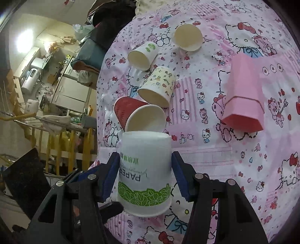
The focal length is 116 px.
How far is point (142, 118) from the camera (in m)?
0.22
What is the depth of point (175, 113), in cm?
23.1
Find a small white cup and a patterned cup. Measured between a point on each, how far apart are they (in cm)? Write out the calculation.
Small white cup: at (142, 56), depth ≈ 26.0 cm
Patterned cup: at (157, 88), depth ≈ 20.3 cm
Offset across the image ≈ 11.4 cm
Depth offset = 26.0 − 20.3 = 5.7 cm
Straight-line distance = √(offset across the image² + depth offset²) = √(11.4² + 5.7²) = 12.7 cm
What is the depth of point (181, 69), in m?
0.24
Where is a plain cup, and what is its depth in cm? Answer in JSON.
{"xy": [188, 37], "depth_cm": 19.1}
